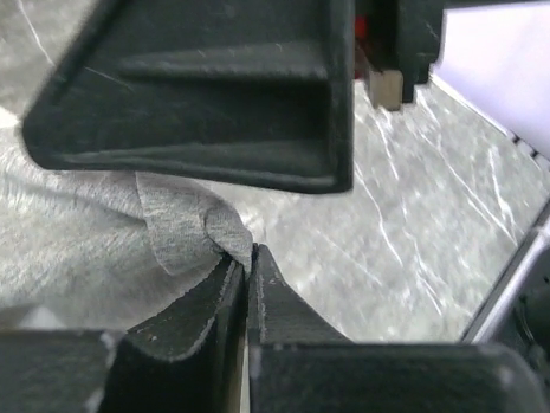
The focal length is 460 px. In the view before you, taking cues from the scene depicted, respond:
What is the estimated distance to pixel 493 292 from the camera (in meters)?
0.45

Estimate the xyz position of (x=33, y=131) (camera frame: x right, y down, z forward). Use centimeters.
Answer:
(-5.7, -1.8, 10.8)

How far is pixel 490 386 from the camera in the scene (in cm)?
3.2

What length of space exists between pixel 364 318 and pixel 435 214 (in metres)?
0.15

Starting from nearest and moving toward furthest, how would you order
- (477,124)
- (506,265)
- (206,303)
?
(206,303)
(506,265)
(477,124)

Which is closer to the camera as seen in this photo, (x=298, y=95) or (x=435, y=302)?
(x=298, y=95)

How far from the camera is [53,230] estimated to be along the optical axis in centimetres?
13.3

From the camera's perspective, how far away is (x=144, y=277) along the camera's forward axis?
0.14 m

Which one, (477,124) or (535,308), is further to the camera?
(477,124)

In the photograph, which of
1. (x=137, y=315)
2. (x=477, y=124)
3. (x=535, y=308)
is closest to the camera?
(x=137, y=315)

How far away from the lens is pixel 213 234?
0.404ft

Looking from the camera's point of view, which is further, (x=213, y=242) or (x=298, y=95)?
(x=213, y=242)

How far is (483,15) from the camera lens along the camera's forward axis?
601mm

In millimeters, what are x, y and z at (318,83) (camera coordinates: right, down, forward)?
(8, -23, 87)

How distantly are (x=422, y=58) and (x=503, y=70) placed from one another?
604mm

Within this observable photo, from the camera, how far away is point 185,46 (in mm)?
95

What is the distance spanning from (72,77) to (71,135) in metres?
0.01

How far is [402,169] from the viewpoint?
1.680ft

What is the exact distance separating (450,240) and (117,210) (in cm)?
41.4

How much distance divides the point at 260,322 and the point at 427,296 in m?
0.38

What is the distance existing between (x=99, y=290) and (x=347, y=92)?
0.10 metres

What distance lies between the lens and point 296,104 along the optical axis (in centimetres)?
9.8

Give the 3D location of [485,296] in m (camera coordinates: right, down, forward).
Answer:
(0.203, 0.087, 0.450)
